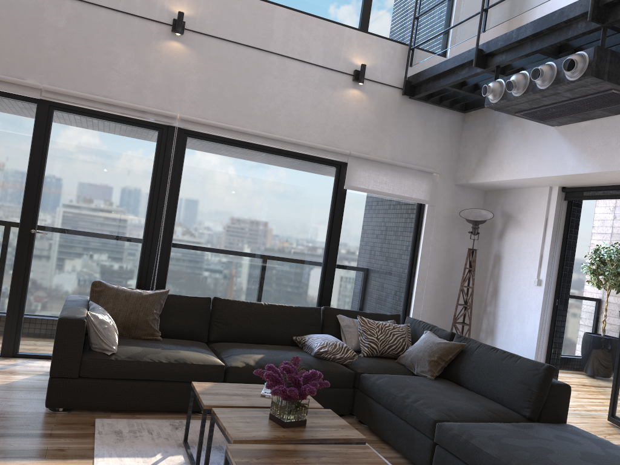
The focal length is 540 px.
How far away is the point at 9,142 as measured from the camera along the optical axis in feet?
13.7

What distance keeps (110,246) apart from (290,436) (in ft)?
9.01

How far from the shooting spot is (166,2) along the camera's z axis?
177 inches

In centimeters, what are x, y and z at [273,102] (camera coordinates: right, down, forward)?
(-33, -125, 485)

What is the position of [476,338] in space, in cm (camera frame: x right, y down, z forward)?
(172, 101, 556)

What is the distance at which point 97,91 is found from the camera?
4322mm

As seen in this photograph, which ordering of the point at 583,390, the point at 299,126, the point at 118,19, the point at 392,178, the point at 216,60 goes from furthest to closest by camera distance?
the point at 583,390 → the point at 392,178 → the point at 299,126 → the point at 216,60 → the point at 118,19

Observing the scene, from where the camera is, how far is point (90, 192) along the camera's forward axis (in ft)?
14.5

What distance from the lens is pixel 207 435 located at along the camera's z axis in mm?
3189

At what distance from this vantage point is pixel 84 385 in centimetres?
325

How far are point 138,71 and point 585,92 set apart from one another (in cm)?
337

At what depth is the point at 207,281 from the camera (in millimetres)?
4798

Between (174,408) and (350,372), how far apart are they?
1.26 metres

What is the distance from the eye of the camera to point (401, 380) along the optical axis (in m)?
3.69

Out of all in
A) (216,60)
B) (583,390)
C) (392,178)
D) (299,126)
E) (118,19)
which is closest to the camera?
(118,19)

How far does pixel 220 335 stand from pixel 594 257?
570 centimetres

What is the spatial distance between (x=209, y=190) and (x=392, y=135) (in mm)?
1880

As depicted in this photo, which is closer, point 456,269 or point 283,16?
point 283,16

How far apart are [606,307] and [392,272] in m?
3.78

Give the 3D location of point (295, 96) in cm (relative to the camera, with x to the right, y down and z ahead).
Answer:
(-14, -132, 493)

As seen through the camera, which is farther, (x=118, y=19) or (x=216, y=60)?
(x=216, y=60)

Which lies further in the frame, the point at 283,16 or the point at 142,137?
the point at 283,16

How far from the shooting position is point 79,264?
441cm
